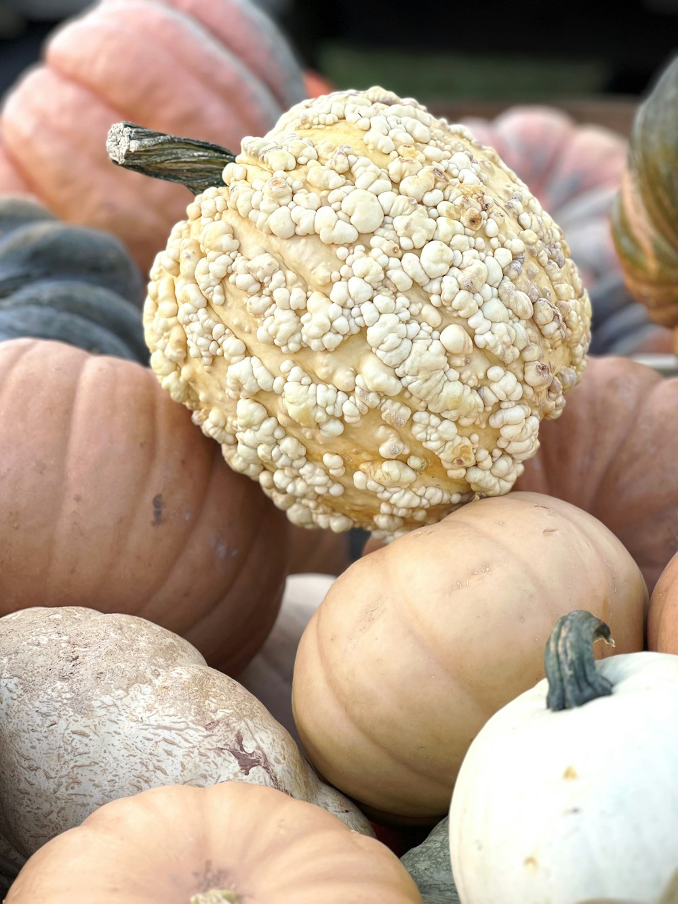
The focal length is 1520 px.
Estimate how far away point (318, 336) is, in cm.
77.6
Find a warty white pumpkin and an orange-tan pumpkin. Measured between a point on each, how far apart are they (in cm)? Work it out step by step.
Warty white pumpkin: at (366, 311), depth ≈ 77.3 cm
Orange-tan pumpkin: at (447, 641), depth ≈ 74.0 cm
Offset across the image ≈ 16.8 cm
Depth offset = 77.3 - 74.0 = 3.3 cm
Total distance = √(offset across the image² + depth offset²) = √(16.8² + 3.3²) = 17.1 cm
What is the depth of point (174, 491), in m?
0.886
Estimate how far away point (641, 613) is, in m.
0.787
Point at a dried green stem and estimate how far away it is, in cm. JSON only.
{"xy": [167, 155], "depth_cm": 83.5}
